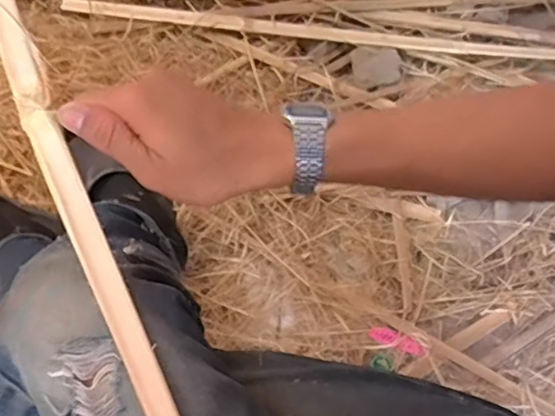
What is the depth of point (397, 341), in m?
0.903
